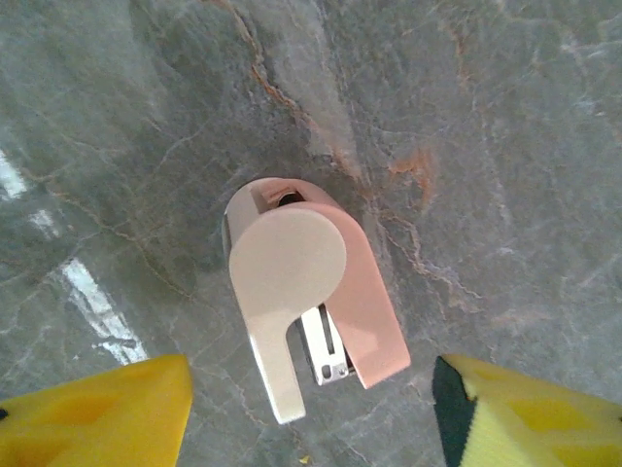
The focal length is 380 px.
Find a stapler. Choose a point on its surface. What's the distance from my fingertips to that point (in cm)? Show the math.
Where the fingertips would meet: at (311, 376), depth: about 9.4 cm
Stapler: at (303, 267), depth: about 8.4 cm
Ahead = object depth - fingertip depth = 8.4 - 9.4 = -1.0 cm
Right of the fingertips: about -0.2 cm
Down from the fingertips: about -2.8 cm
Distance = sqrt(ahead^2 + right^2 + down^2) = sqrt((-1.0)^2 + (-0.2)^2 + (-2.8)^2) = 3.0 cm
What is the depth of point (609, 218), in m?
0.13
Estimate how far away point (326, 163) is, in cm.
10.4
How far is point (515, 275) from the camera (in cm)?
13.5
